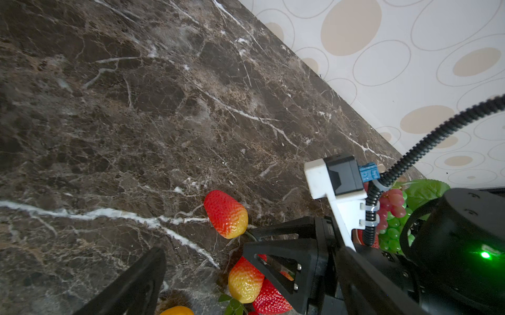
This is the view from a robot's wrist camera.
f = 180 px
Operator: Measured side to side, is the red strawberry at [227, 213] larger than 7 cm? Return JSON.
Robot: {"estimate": false}
